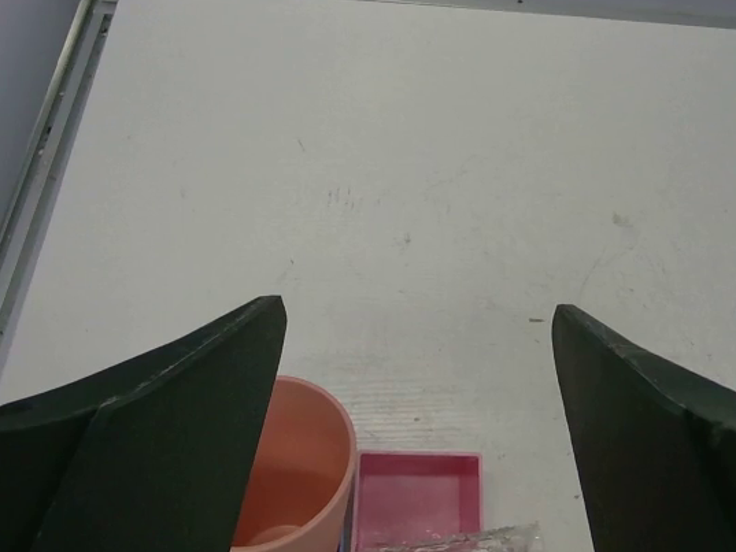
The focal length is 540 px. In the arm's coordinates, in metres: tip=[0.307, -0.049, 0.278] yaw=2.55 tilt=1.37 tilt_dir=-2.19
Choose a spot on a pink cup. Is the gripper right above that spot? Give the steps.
Pink cup: pixel (295, 502)
Going straight down, the gripper lands at: (384, 447)
Error right in the picture ≈ -0.054 m
Error up in the picture ≈ -0.038 m
Picture right, in the arm's axes = (cos(yaw), sin(yaw)) = (cos(2.55), sin(2.55)) = (-0.830, 0.558)
Picture up, in the arm's axes = (-sin(yaw), cos(yaw)) = (-0.558, -0.830)
Move = error right · picture right + error up · picture up = -0.054 · (-0.830, 0.558) + (-0.038) · (-0.558, -0.830) = (0.066, 0.001) m
Goal = tip + move = (0.307, -0.049) + (0.066, 0.001) = (0.373, -0.048) m
Distance to move = √(0.066² + 0.001²) = 0.066 m
Lined up (within 0.02 m)? 0.066 ≥ 0.02, so no
